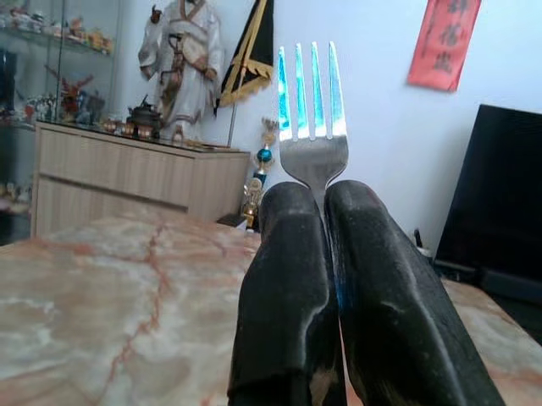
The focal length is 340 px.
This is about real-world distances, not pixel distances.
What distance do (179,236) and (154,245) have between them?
4.23 inches

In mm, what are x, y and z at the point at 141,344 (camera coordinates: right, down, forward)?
(-135, 153, 356)

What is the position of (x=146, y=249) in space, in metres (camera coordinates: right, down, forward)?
(-0.235, 0.095, 0.646)

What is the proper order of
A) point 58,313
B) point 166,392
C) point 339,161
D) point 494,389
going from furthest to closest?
point 58,313 → point 166,392 → point 339,161 → point 494,389

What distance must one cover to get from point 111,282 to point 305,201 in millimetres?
473

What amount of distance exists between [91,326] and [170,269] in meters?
0.213

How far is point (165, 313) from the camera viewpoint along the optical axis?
1.427 ft

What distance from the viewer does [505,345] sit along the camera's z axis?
55.6 cm

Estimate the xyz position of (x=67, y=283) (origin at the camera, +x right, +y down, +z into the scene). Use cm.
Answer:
(-26.6, 11.1, 44.5)

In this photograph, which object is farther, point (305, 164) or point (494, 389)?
point (305, 164)

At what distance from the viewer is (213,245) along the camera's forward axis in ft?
2.493

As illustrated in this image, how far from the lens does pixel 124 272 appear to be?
52.4 centimetres

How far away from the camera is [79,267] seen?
0.502m

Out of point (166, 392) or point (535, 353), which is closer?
point (166, 392)

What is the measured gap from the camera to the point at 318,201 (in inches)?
3.90

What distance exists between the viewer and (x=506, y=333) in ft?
1.975

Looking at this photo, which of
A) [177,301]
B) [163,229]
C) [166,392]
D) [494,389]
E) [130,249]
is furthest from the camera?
[163,229]

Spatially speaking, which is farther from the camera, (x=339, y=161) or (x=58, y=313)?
(x=58, y=313)

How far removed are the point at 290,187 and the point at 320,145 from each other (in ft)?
0.091

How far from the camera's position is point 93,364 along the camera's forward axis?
310 millimetres

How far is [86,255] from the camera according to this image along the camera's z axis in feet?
1.811

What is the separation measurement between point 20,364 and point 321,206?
1.062 ft

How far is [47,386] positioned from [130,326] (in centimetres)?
11.6
